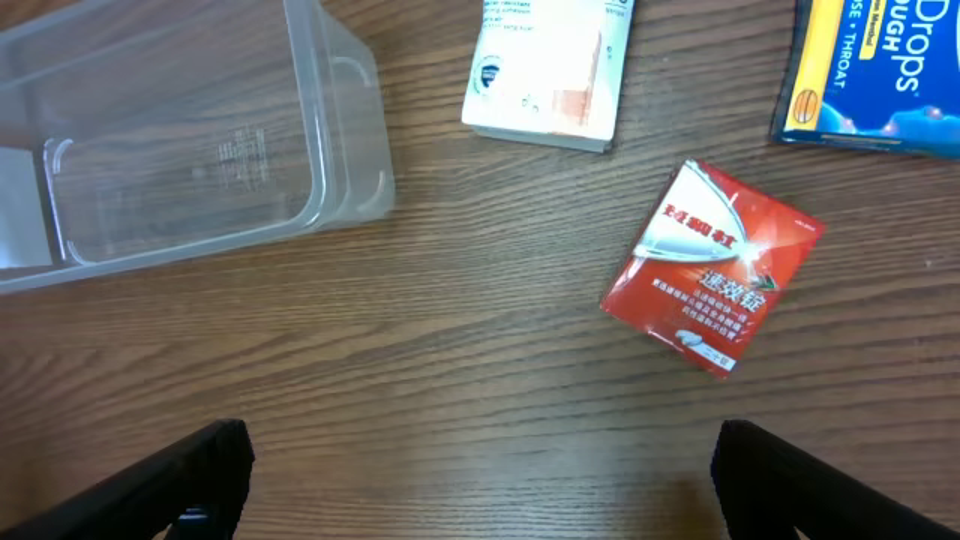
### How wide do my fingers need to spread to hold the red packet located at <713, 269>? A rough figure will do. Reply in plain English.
About 7 cm, judging by the image.

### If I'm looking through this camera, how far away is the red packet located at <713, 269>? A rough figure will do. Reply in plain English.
Its depth is about 24 cm.

